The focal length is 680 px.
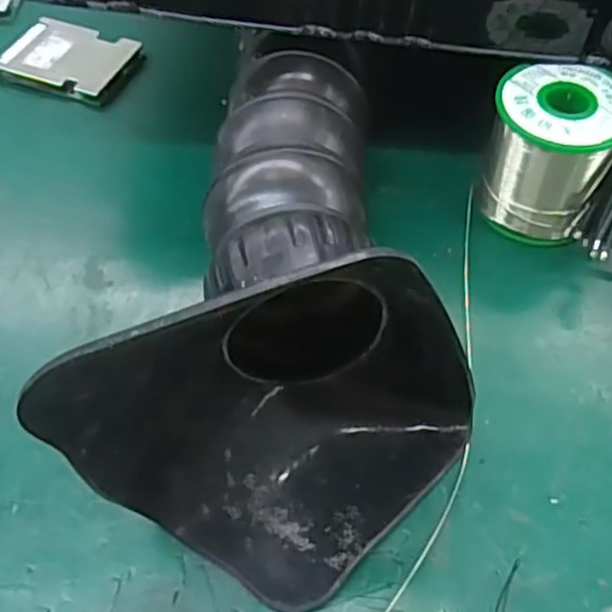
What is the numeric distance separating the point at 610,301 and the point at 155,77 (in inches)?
12.69

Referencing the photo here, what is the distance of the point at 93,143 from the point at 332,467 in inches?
10.19

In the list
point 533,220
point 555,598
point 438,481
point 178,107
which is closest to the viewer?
point 555,598

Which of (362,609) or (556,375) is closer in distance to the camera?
(362,609)

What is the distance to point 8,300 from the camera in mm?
359

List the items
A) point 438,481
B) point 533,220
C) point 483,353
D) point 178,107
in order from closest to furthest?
point 438,481, point 483,353, point 533,220, point 178,107

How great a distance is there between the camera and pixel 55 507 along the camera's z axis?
29.6 centimetres

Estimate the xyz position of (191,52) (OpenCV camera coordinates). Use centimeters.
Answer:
(-7.7, -17.3, 47.0)

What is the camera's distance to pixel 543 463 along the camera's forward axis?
0.974 ft

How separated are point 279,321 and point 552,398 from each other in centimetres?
13.4

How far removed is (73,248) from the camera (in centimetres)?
38.0

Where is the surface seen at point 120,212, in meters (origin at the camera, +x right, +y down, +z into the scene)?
(-0.106, -0.054, 0.399)

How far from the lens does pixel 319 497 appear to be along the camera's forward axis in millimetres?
290

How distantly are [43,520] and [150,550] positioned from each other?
4.9 cm

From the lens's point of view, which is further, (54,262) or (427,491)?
(54,262)

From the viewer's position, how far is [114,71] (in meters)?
0.458

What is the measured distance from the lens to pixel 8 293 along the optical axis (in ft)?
1.188

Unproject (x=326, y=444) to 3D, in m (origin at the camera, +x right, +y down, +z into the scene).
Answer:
(0.009, 0.061, 0.300)

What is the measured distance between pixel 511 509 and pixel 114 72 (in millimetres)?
366

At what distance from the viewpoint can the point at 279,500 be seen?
0.949ft

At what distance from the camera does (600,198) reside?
1.129 feet

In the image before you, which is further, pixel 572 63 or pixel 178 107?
pixel 178 107

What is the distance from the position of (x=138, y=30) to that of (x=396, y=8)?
0.598ft
